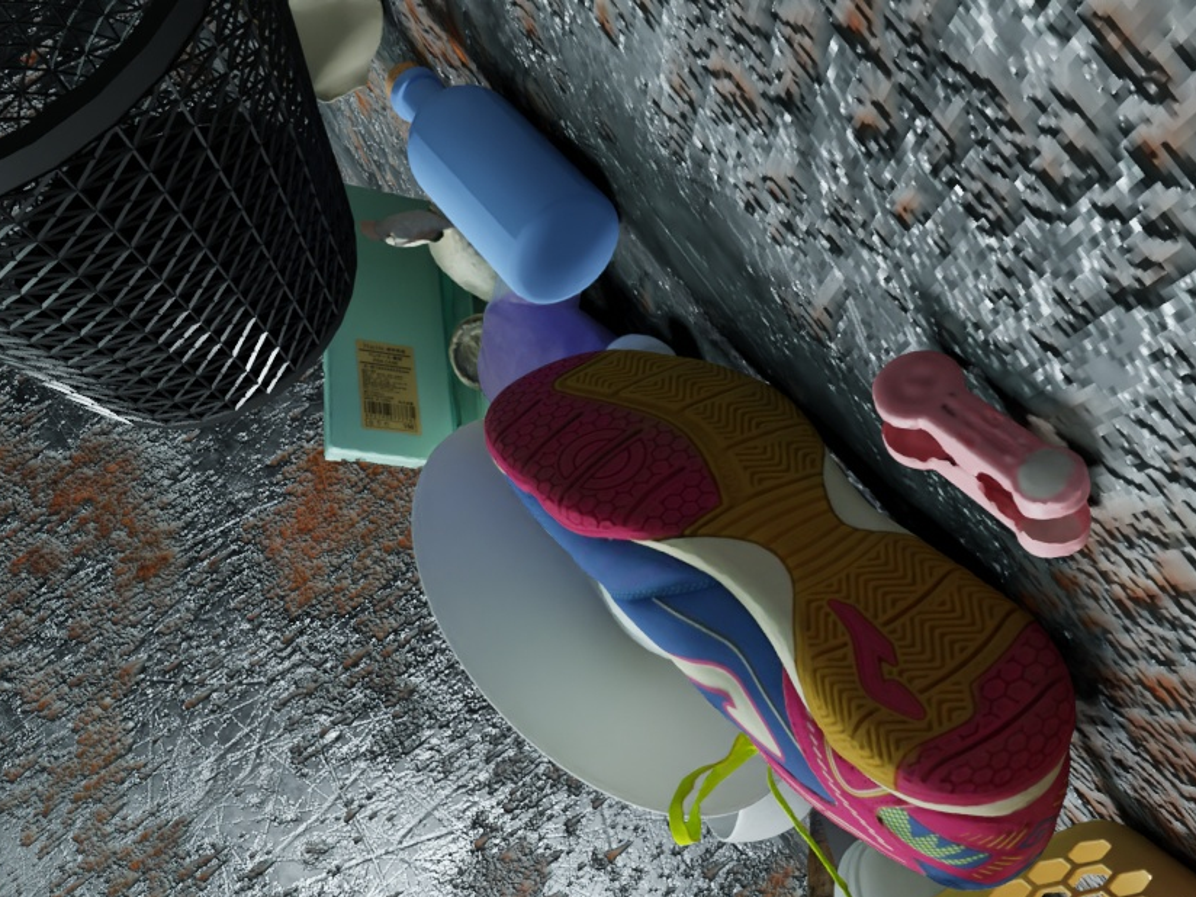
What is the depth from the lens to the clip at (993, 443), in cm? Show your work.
Opposite edges: (877, 374), (1089, 535)
Actual size parallel to the image plane ≈ 5.8 cm
Size in the image = sqrt((1089 - 877)^2 + (535 - 374)^2) = 266 px
Focal length ≈ 1330 px
Distance from the camera = focal length * actual size / size in the image = 1330 * 5.8 / 266 = 29.0 cm
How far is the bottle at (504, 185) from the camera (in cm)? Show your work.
Opposite edges: (396, 76), (597, 278)
Actual size parallel to the image plane ≈ 11.0 cm
Size in the image = sqrt((597 - 396)^2 + (278 - 76)^2) = 285 px
Distance from the camera = focal length * actual size / size in the image = 1330 * 11.0 / 285 = 51.3 cm
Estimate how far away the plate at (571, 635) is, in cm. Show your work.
Opposite edges: (430, 455), (741, 826)
Actual size parallel to the image plane ≈ 23.1 cm
Size in the image = sqrt((741 - 430)^2 + (826 - 455)^2) = 484 px
Distance from the camera = focal length * actual size / size in the image = 1330 * 23.1 / 484 = 63.5 cm
